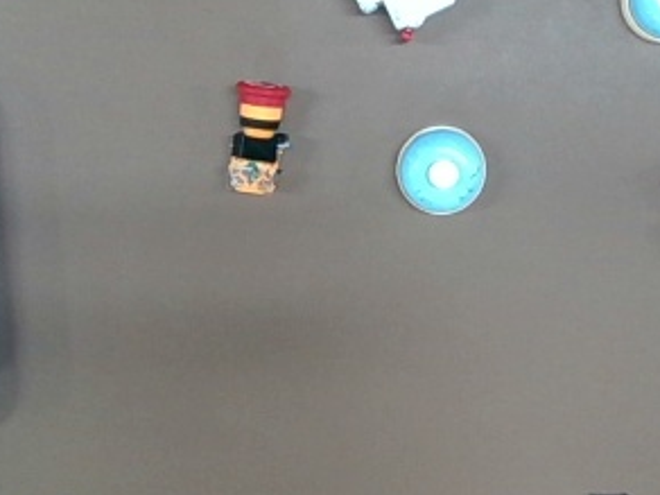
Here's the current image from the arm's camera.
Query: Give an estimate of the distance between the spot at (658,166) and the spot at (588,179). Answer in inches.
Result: 2.0in
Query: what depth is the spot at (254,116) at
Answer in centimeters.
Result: 60.5cm
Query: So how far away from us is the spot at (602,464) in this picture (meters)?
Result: 0.662m
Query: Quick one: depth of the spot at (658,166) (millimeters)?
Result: 618mm
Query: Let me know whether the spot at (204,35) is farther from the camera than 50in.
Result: no
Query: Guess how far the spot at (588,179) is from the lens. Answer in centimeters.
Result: 62.4cm
